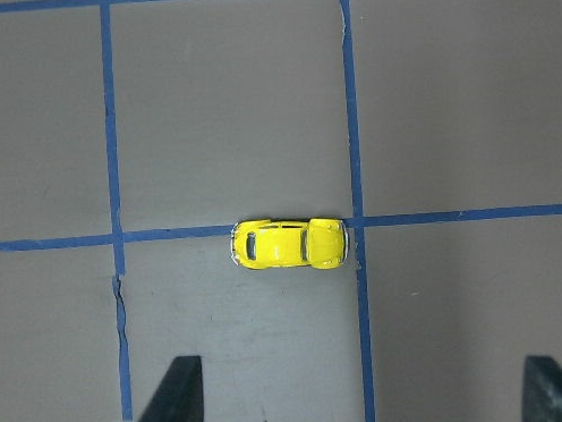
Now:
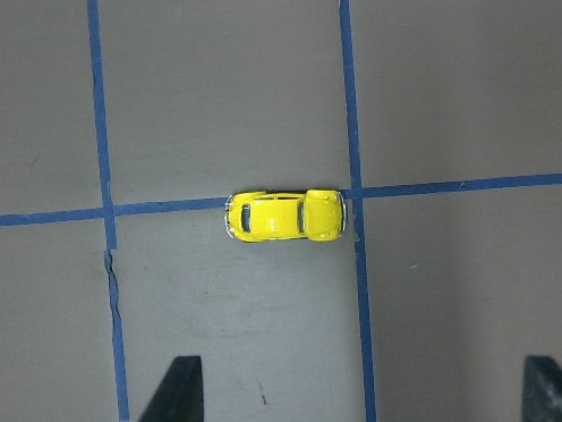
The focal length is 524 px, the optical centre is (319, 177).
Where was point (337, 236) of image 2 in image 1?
[339, 264]
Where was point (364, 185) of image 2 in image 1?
[365, 214]
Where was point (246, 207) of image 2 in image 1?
[251, 234]
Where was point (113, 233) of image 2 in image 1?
[122, 259]
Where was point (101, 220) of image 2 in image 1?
[110, 246]
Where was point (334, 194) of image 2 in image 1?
[337, 223]
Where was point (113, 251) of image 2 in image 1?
[122, 276]
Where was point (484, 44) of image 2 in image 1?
[481, 80]
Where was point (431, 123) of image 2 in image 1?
[430, 154]
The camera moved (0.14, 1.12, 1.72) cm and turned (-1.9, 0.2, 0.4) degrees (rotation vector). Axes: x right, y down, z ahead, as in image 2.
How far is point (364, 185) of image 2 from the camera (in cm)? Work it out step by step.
In image 1: (365, 214)
Lens distortion: small
Corrected for the turn = (365, 214) rotated by (1.9, -0.2, -0.4) degrees = (363, 196)
Parallax in y = 196 - 185 = 11 px
Pixels from centre = 196 - 177 = 19 px
Depth = (focal length * move down - pixels from centre * move ahead) / parallax = (524 * 1.12 - 19 * 1.72) / 11 = (586.88 - 32.68) / 11 = 554.2 / 11 = 50.4 cm
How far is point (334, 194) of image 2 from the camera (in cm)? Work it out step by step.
In image 1: (337, 223)
Lens distortion: small
Corrected for the turn = (337, 223) rotated by (1.9, -0.2, -0.4) degrees = (335, 205)
Parallax in y = 205 - 194 = 11 px
Pixels from centre = 205 - 177 = 28 px
Depth = (focal length * move down - pixels from centre * move ahead) / parallax = (524 * 1.12 - 28 * 1.72) / 11 = (586.88 - 48.16) / 11 = 538.72 / 11 = 49.0 cm
